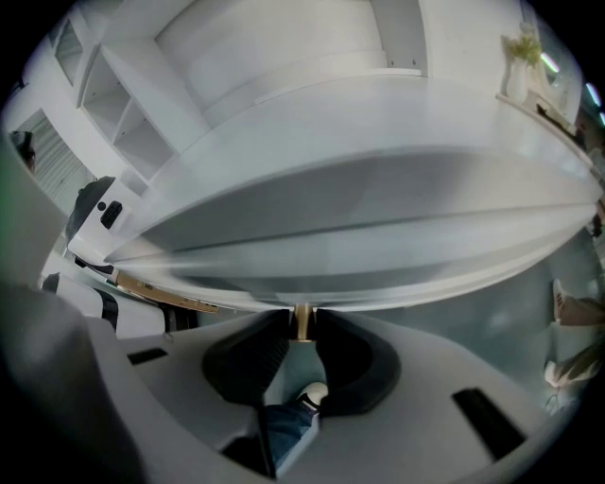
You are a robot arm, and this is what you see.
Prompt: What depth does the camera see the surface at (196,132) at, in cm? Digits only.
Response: 37.5

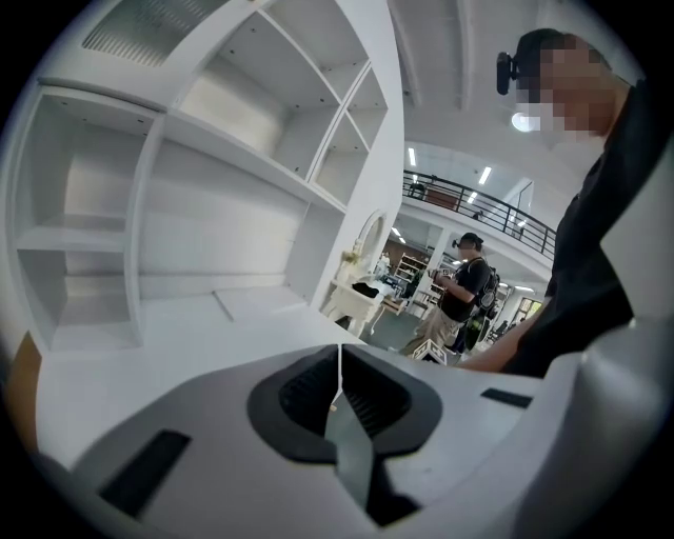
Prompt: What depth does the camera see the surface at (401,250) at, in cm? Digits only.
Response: 519.8

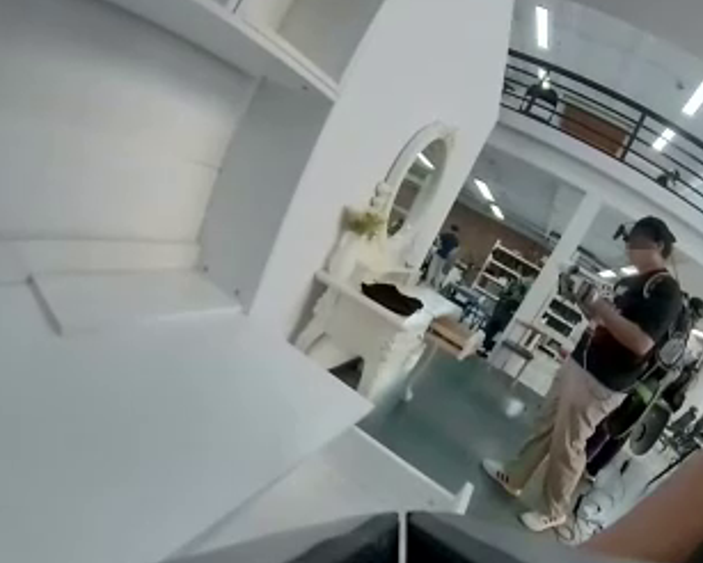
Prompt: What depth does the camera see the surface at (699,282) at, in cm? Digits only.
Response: 339.6

